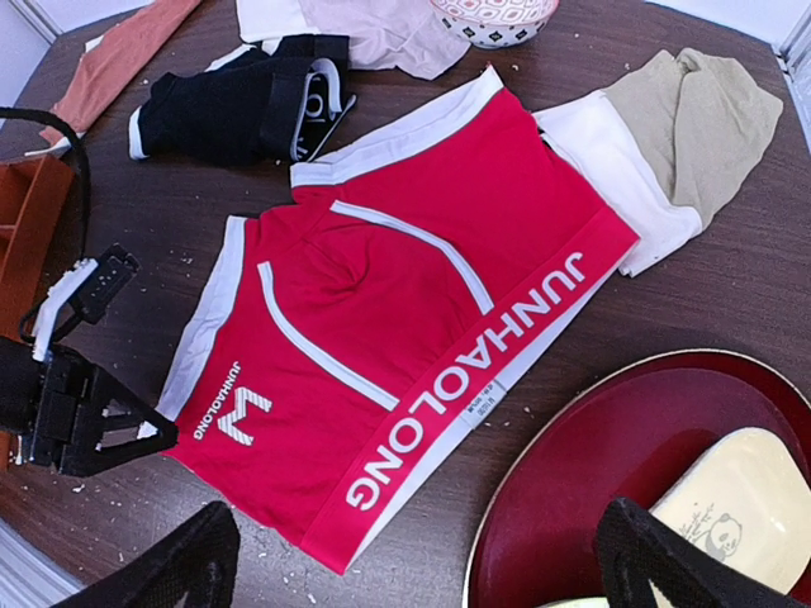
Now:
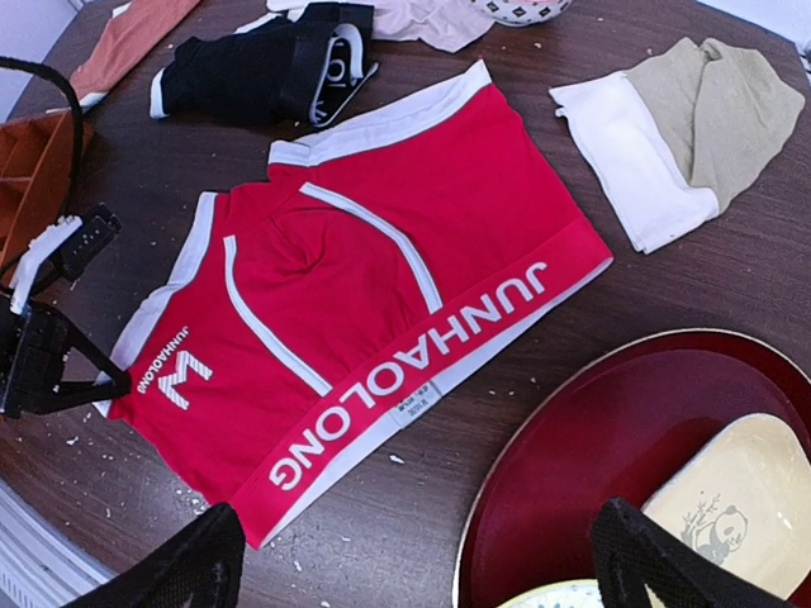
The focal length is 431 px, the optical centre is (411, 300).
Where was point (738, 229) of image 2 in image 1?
[721, 244]
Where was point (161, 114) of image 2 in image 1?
[141, 155]
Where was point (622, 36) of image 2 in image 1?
[599, 51]
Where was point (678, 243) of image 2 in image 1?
[663, 264]
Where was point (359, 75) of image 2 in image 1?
[337, 109]
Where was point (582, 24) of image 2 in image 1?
[558, 42]
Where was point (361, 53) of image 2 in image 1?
[339, 87]
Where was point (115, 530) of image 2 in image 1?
hidden
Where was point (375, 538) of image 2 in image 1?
[384, 569]
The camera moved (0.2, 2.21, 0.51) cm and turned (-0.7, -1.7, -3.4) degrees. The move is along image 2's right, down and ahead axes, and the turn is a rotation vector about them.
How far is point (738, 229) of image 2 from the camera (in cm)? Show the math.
Match in image 1: (721, 244)
Lens distortion: too large to triangulate
Estimated depth ≈ 26.8 cm
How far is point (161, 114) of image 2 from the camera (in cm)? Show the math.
Match in image 1: (141, 155)
Lens distortion: too large to triangulate
Estimated depth ≈ 35.2 cm
